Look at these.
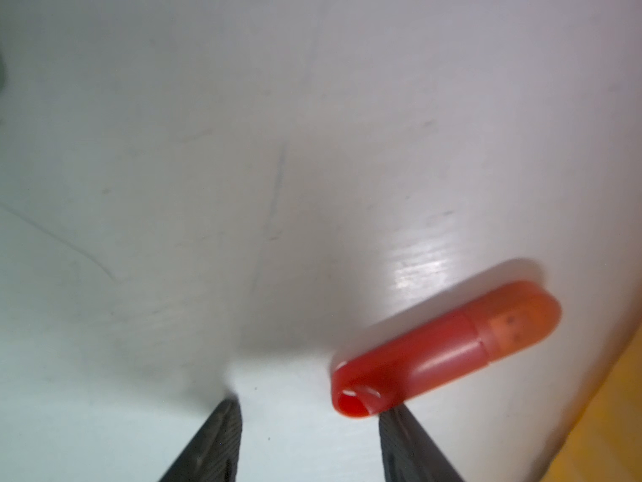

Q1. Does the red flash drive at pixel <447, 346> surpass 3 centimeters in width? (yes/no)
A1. No

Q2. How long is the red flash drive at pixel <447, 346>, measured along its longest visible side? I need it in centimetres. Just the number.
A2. 7

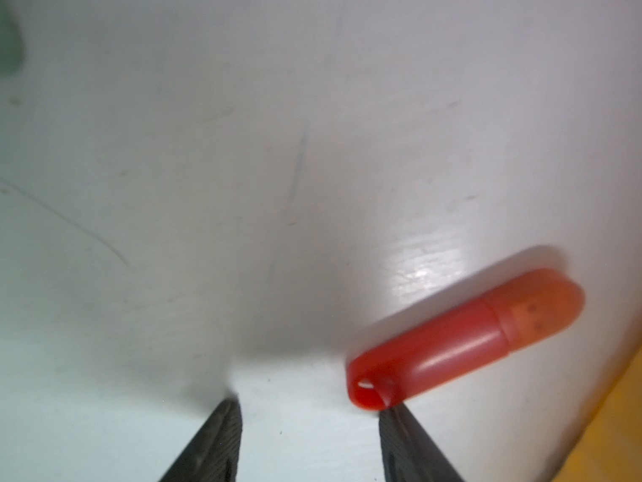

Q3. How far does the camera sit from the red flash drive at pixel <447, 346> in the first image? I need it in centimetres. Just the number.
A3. 8

